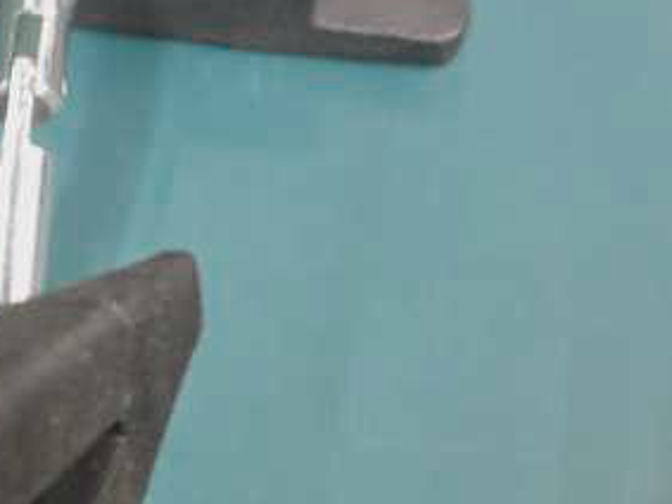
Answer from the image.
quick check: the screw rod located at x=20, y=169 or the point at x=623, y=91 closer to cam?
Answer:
It's the screw rod located at x=20, y=169.
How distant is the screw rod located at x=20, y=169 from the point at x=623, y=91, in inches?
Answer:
It's about 5.4 inches.
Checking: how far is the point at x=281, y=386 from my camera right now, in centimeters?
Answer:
Approximately 26.3 centimeters.
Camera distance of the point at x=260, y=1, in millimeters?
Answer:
280 millimeters, roughly.
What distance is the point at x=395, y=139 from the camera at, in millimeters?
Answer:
Its depth is about 292 millimeters.
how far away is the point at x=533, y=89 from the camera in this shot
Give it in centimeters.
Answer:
30.5 centimeters, roughly.
